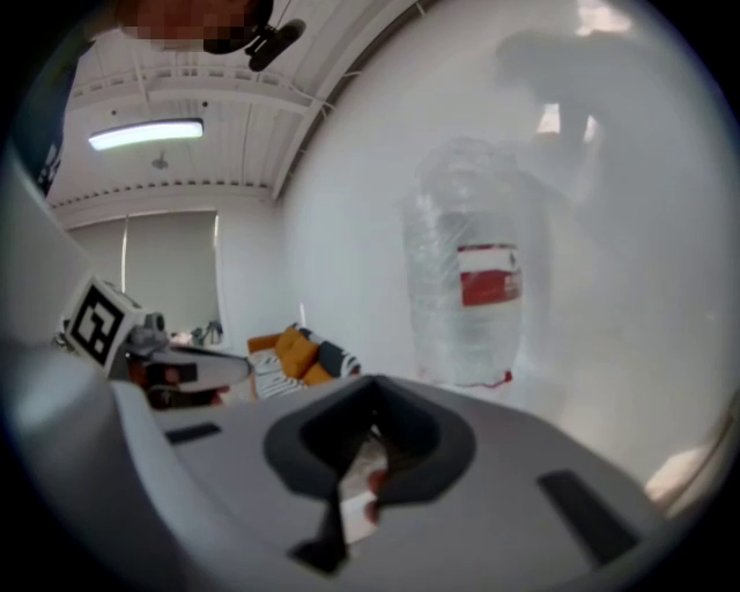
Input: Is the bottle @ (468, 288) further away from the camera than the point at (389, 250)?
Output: no
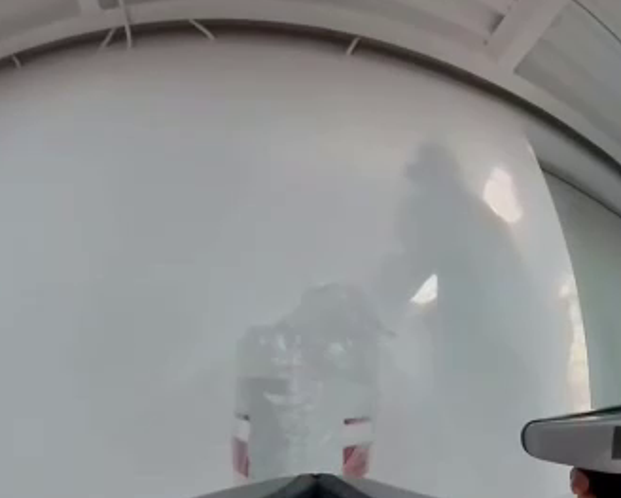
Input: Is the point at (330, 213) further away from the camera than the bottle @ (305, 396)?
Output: yes
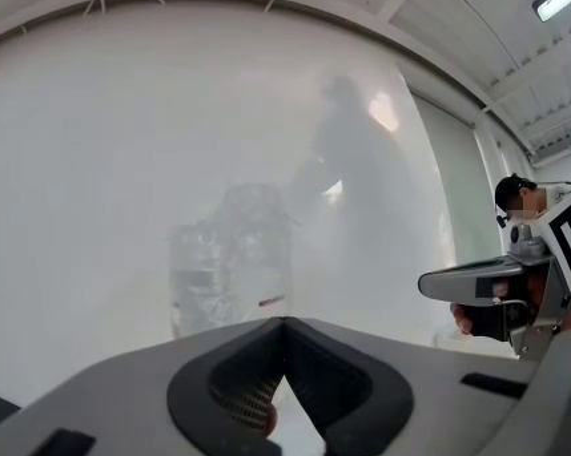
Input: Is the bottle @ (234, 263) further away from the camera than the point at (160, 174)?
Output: no
